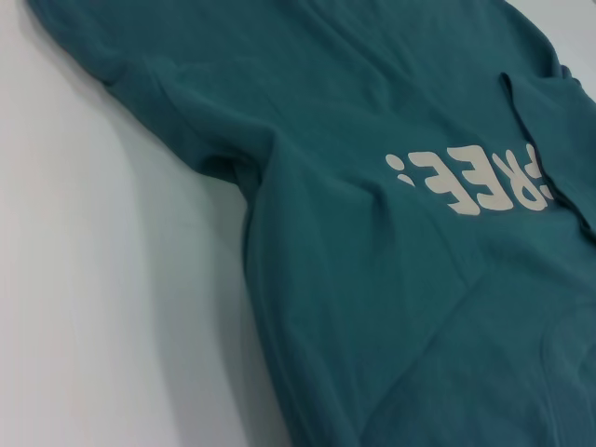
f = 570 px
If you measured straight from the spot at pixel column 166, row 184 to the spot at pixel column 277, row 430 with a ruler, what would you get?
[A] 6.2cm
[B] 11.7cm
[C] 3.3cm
B

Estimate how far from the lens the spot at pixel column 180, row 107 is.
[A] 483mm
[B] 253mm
B

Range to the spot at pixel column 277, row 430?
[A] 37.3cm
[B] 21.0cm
B

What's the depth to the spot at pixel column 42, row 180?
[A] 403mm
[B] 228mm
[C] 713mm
B

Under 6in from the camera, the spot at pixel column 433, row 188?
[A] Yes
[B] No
B

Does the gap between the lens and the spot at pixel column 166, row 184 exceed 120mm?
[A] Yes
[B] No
A

